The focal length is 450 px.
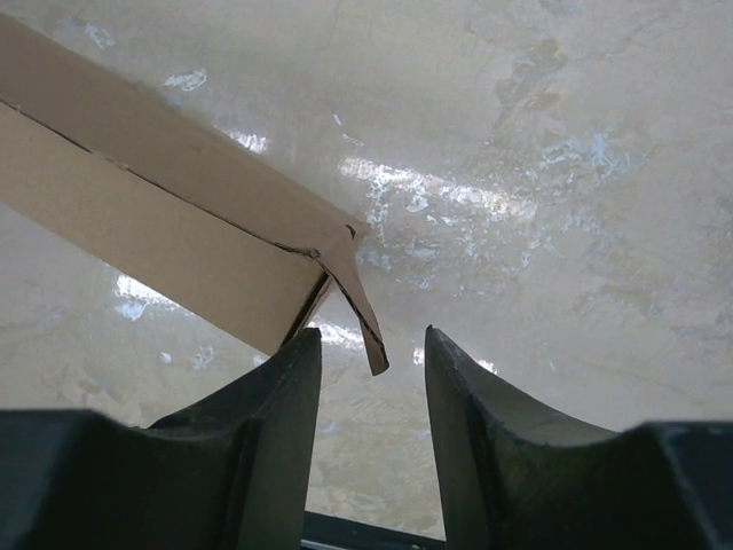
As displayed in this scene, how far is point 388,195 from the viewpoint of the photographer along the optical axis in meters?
0.348

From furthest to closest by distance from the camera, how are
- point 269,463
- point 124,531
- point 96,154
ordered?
point 96,154 > point 269,463 > point 124,531

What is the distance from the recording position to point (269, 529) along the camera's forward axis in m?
0.078

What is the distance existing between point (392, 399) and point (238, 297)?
0.735 feet

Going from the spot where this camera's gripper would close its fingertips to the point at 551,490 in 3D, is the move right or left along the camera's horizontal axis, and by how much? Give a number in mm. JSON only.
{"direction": "right", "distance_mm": 21}

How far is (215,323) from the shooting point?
0.179 meters

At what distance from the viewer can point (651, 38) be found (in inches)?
12.92

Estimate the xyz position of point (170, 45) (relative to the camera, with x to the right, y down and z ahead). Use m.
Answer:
(-0.155, -0.179, 0.336)

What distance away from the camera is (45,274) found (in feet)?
1.189

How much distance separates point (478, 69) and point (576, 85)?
0.075 meters

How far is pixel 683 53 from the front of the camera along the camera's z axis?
0.329 metres

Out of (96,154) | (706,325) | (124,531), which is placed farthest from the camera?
(706,325)

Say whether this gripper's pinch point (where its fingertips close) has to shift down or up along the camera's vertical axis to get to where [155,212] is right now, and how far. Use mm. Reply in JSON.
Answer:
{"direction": "up", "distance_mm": 45}

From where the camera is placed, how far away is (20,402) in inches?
14.88

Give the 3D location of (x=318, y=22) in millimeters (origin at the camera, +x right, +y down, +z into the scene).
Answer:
(-42, -193, 332)

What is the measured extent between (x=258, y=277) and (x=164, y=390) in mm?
255

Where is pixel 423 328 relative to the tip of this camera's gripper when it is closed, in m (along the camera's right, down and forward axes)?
(0.039, 0.019, 0.212)

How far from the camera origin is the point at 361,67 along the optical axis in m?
0.335

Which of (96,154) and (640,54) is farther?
(640,54)

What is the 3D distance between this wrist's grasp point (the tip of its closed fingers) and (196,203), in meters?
0.082

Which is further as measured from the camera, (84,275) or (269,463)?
(84,275)

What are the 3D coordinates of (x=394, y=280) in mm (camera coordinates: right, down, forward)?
(15, -1, 357)

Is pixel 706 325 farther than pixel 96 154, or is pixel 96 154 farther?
pixel 706 325

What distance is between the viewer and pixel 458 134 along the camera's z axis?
341mm

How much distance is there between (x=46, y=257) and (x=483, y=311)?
355mm

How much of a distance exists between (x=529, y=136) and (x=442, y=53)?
0.296 feet

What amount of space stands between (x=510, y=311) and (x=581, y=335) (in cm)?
6.1
